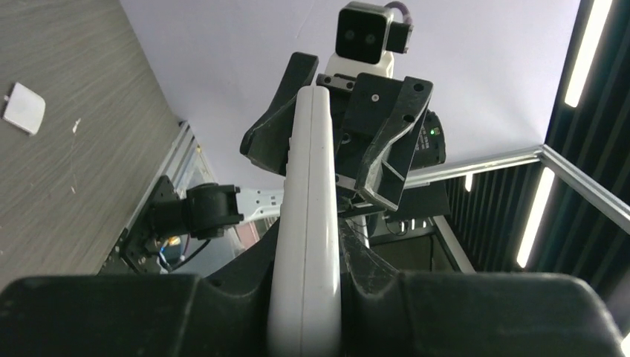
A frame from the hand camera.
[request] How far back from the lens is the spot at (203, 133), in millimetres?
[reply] Approx. 798 mm
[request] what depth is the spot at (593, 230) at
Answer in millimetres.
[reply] Approx. 2478 mm
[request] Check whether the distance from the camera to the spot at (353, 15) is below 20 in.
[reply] Yes
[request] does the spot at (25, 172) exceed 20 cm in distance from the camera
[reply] Yes
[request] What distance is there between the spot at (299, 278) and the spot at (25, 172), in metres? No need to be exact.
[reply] Approx. 0.40 m
